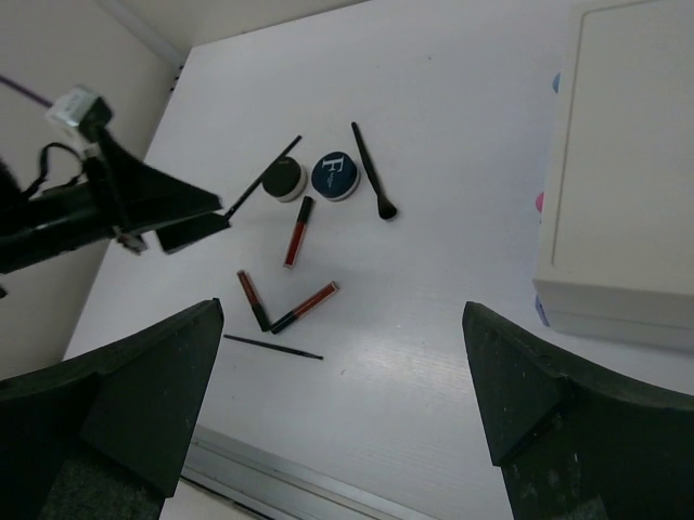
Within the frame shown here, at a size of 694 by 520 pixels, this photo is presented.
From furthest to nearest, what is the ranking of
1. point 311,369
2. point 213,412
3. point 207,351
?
point 213,412, point 311,369, point 207,351

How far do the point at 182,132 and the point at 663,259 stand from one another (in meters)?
0.803

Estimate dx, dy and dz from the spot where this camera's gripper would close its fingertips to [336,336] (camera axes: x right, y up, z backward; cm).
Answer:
(-1.8, -7.5, -35.5)

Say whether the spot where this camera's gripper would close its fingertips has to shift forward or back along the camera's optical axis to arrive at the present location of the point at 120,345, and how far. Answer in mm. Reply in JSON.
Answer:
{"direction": "back", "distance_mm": 49}

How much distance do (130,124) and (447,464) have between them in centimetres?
86.4

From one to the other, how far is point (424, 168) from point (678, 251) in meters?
0.326

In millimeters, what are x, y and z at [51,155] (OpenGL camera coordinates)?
(-546, 182, -752)

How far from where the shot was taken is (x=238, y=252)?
628 millimetres

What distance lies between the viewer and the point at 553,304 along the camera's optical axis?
314 mm

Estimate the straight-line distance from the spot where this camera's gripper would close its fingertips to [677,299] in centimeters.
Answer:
21.1

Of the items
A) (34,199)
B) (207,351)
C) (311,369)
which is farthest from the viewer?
(311,369)

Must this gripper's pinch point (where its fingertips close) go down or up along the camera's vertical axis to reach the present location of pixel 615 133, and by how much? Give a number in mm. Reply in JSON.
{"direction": "up", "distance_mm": 101}

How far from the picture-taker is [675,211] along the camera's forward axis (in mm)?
246

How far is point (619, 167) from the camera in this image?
0.270 metres

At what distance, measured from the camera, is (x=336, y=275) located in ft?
1.751

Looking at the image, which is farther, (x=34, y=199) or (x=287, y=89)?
(x=287, y=89)

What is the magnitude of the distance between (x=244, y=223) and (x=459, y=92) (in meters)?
0.356

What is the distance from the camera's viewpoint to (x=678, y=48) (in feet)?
0.919

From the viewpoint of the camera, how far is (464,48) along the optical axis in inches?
22.43

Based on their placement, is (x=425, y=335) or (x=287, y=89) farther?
(x=287, y=89)

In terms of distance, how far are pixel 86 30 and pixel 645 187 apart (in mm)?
946

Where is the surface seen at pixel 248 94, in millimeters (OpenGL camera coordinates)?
(-193, 291, -758)

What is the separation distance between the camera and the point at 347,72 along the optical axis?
66.0 cm

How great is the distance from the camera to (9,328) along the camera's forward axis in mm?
708

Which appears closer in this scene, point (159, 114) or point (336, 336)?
point (336, 336)

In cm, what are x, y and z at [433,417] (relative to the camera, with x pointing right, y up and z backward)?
(7.6, -16.0, -42.2)
